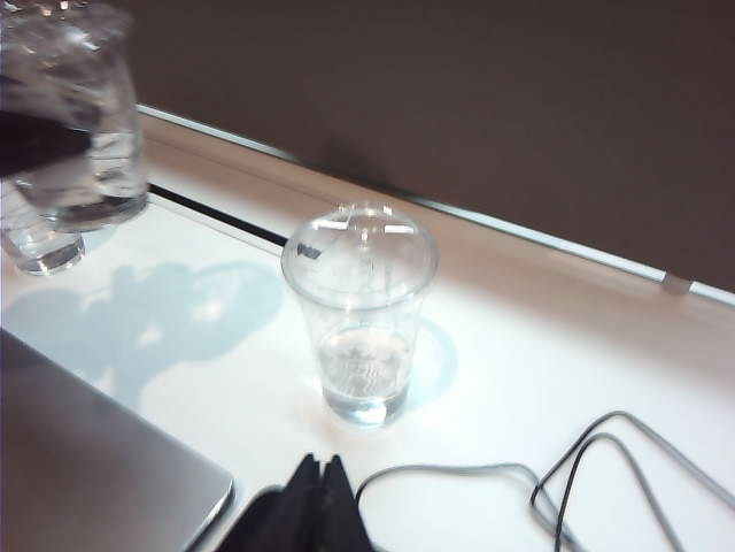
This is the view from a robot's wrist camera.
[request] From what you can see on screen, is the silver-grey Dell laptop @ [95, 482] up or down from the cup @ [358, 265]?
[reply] down
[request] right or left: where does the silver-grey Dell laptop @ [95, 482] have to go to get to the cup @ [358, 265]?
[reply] right
